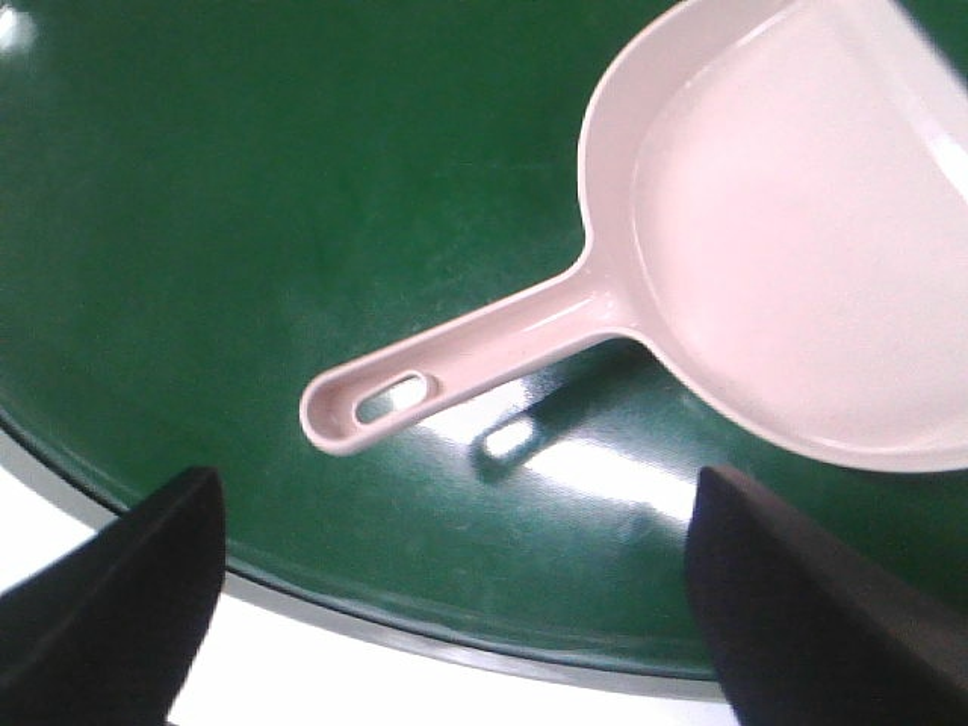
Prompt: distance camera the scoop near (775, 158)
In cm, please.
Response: approximately 32.8 centimetres

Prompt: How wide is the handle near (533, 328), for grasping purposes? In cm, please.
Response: approximately 2.9 centimetres

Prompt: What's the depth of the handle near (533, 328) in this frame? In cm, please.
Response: approximately 27.5 centimetres

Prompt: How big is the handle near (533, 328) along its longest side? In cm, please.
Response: approximately 12.1 centimetres

